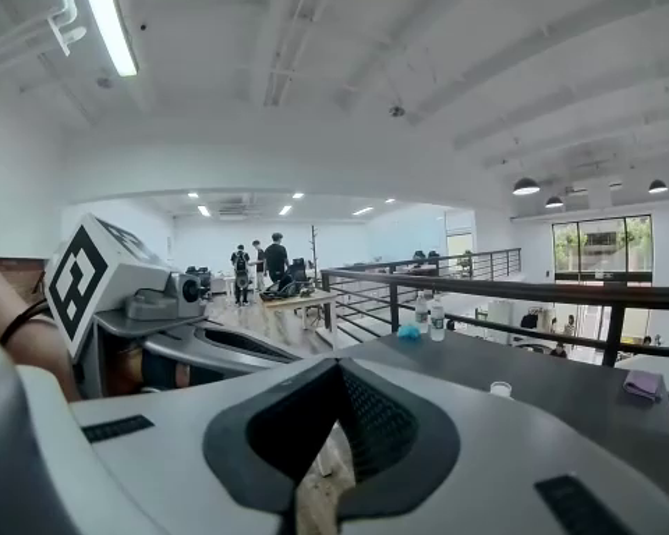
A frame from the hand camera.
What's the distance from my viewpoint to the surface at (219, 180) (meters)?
2.46 metres
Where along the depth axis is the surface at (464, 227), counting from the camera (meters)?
5.65 metres
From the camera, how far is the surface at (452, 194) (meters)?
4.39 metres
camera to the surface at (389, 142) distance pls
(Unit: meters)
3.48 metres
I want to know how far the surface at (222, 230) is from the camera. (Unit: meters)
6.71 metres
